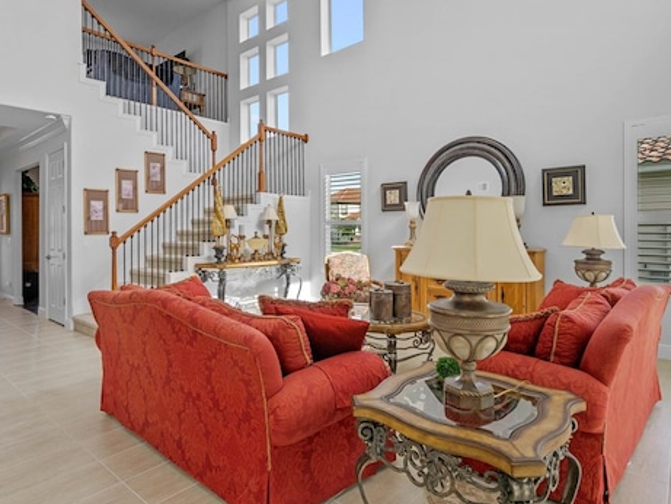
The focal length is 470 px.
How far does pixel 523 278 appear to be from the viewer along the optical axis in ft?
5.42

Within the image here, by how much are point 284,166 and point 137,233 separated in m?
2.56

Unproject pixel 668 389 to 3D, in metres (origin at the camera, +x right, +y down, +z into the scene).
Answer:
(2.64, 1.08, 3.87)

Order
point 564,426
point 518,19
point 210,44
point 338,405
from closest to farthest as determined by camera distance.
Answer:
point 564,426 < point 338,405 < point 518,19 < point 210,44

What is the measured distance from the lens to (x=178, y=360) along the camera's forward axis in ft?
8.22

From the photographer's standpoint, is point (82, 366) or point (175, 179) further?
point (175, 179)

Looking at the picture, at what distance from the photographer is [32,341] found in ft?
17.7

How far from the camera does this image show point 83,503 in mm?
2364

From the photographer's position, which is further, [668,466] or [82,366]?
[82,366]

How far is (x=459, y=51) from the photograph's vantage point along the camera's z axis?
19.2 ft

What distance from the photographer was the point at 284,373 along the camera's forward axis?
2256mm

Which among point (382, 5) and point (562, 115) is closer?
point (562, 115)

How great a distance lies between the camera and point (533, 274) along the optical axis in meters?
1.68

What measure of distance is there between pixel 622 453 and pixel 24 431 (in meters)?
3.60

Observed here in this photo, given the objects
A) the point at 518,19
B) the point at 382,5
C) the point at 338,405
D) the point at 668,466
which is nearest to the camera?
the point at 338,405

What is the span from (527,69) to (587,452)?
4.48 m

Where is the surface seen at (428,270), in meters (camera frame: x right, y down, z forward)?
(0.33, 0.06, 1.67)

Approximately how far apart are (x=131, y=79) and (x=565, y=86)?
20.4 feet

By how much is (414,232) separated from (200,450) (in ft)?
13.4

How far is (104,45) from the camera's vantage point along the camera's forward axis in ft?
25.0

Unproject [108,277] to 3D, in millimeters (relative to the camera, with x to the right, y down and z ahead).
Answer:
(-3229, 353, 6550)

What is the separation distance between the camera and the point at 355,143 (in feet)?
23.0

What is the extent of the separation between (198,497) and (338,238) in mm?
5178
